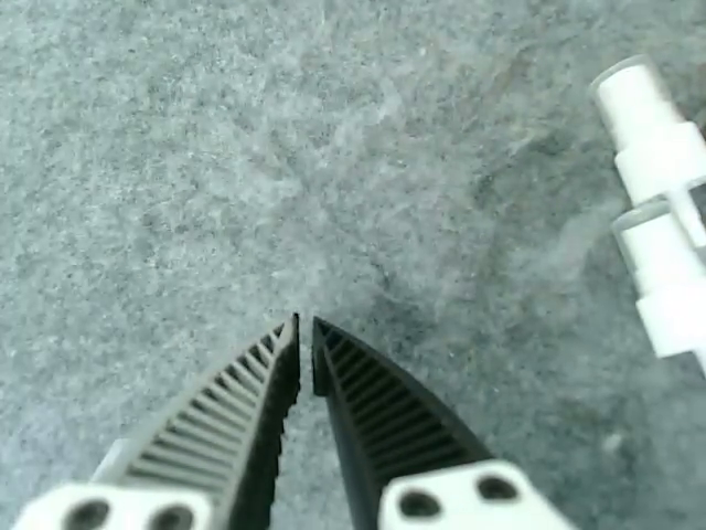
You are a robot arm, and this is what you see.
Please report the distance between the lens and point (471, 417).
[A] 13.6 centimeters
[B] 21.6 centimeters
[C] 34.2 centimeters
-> A
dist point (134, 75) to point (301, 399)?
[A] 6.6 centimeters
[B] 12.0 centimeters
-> B
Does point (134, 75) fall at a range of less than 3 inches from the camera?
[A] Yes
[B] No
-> B
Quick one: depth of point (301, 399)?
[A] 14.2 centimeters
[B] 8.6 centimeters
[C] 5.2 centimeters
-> A
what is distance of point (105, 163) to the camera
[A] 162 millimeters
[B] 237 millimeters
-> A
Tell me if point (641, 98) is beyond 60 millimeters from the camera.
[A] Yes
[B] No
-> A
